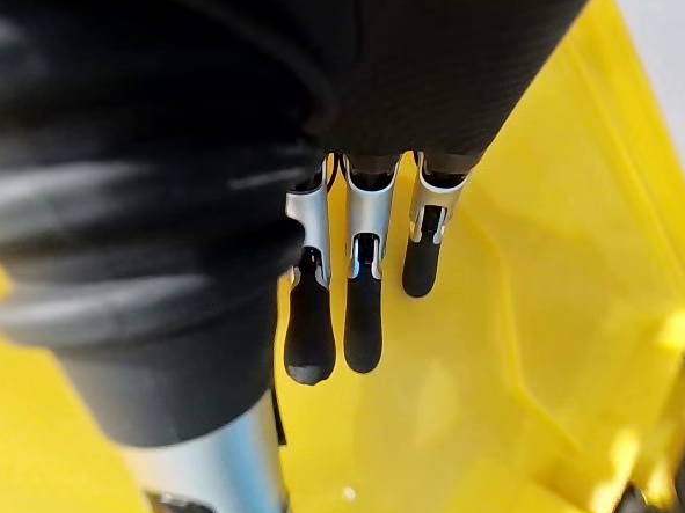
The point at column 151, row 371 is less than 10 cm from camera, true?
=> yes
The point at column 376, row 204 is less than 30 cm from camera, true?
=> yes
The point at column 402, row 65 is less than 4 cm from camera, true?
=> no
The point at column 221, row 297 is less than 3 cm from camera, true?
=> no
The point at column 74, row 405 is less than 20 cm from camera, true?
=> yes
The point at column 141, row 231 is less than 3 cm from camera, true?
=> no
